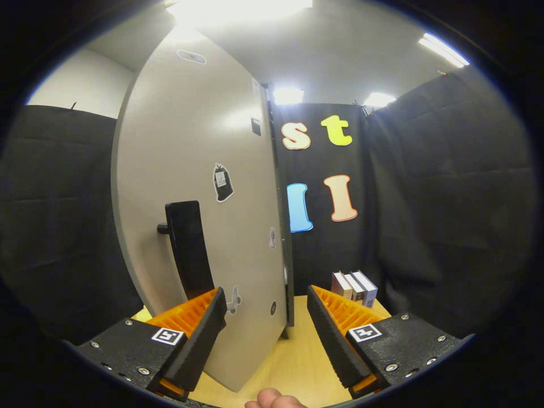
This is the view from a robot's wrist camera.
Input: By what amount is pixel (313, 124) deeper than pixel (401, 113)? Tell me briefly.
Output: 31.6 cm farther.
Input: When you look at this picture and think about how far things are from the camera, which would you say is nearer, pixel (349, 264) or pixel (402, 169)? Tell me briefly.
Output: Going with pixel (402, 169).
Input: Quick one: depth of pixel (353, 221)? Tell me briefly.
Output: About 105.1 cm.
